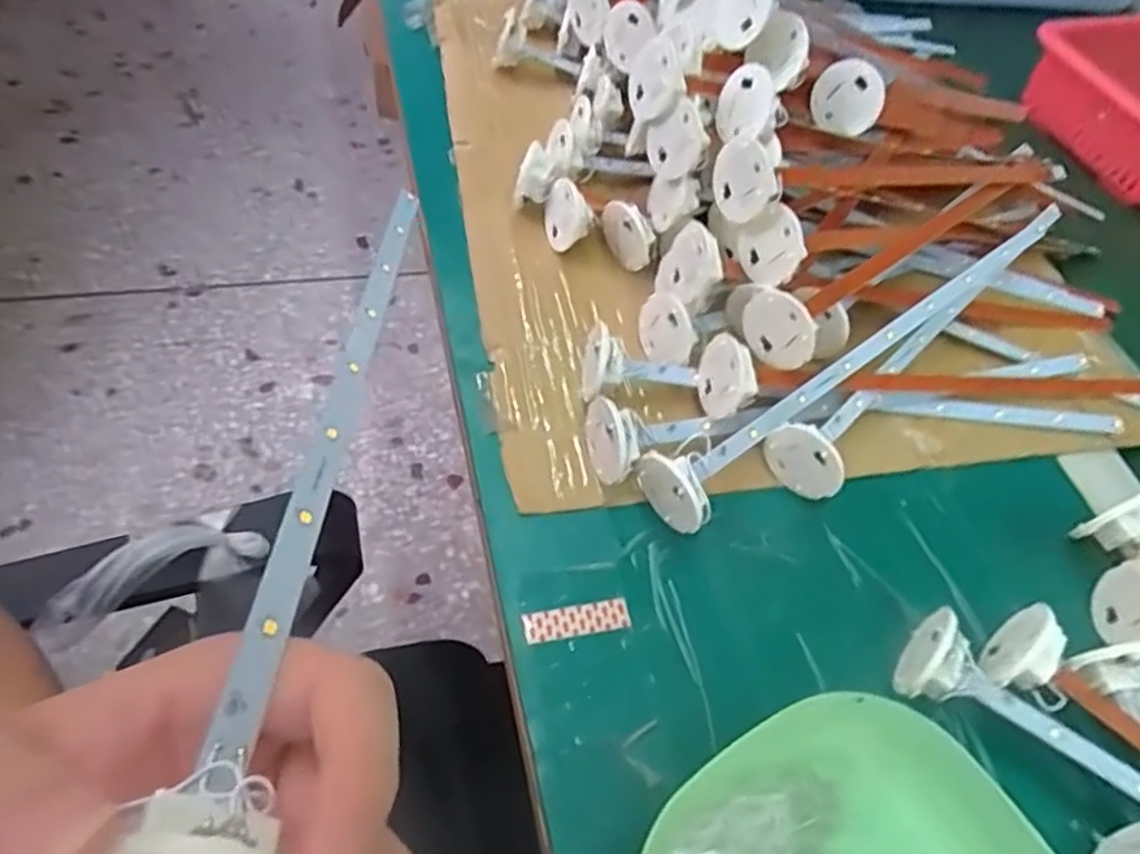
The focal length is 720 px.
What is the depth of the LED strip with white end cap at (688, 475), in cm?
36.9
